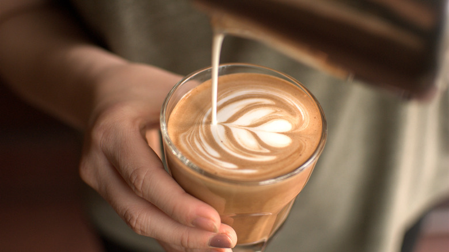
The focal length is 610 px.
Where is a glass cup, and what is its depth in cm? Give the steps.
Position in the image: (231, 193)
Edges: (188, 76), (271, 235)
Apparent size = sqrt((271 - 188)^2 + (235 - 76)^2) = 179 px
Real size: about 9.3 cm
Depth = focal length * real size / apparent size = 610 * 9.3 / 179 = 31.7 cm
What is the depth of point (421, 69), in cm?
24.9
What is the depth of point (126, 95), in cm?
36.3
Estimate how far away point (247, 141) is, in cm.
31.9
